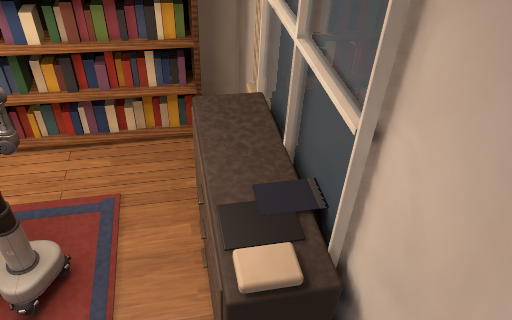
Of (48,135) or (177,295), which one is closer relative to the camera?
(177,295)

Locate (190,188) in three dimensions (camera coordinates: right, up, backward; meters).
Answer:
(-0.551, -0.240, -3.502)

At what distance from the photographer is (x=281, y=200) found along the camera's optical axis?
2.084 meters

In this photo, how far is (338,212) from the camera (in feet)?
5.617

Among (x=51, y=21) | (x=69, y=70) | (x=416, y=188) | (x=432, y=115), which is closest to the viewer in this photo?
(x=432, y=115)

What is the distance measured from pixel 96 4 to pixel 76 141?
1.253 meters

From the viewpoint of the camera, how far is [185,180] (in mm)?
3575

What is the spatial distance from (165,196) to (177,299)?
96.4 cm

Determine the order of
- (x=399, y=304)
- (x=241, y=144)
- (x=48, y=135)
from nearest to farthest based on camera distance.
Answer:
(x=399, y=304)
(x=241, y=144)
(x=48, y=135)

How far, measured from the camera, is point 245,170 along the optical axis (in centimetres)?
227.2

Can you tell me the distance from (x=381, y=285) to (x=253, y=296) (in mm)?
503

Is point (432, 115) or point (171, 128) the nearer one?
point (432, 115)

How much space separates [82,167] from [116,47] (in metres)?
1.098

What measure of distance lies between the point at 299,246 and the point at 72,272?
174.1 centimetres

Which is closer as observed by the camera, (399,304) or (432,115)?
(432,115)

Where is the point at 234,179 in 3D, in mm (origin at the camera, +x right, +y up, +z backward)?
(-114, -104, -2212)

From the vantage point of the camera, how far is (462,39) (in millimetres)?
1017

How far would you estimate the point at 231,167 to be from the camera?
228.6cm

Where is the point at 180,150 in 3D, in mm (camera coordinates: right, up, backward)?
(-705, 89, -3885)

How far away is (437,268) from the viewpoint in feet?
3.976

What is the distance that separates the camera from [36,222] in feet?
10.243

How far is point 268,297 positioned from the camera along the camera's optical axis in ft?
5.537

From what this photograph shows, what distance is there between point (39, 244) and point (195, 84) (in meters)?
1.791
